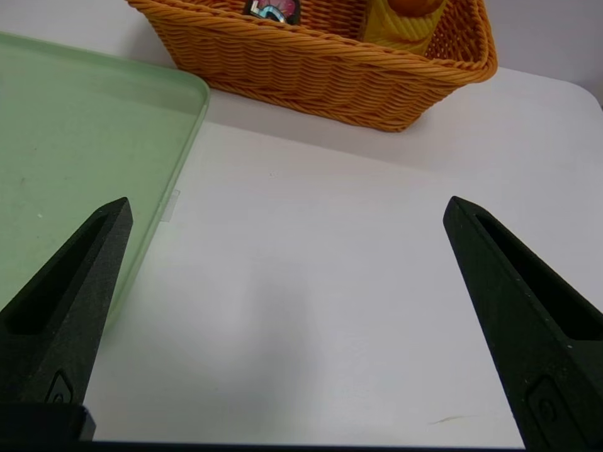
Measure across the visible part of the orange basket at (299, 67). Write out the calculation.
Actual size ≈ 25.9 cm
Edges: (177, 65), (496, 65)
Apparent size = 496 − 177 = 319 px
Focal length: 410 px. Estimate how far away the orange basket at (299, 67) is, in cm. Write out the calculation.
Depth = focal length × actual size / apparent size = 410 × 25.9 / 319 = 33.3 cm
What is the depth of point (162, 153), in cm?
32.6
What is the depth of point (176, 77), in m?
0.374
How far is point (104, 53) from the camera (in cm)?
40.2
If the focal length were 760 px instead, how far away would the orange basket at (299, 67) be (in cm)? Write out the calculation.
Depth = focal length × actual size / apparent size = 760 × 25.9 / 319 = 61.7 cm
